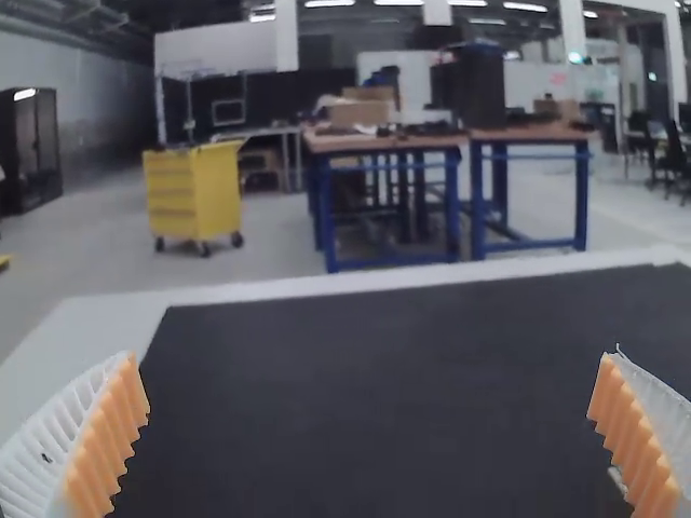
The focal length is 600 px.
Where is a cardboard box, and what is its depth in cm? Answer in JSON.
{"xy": [361, 112], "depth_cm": 382.8}
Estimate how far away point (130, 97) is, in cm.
882.1
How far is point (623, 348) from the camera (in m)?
0.72
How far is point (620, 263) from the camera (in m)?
1.09
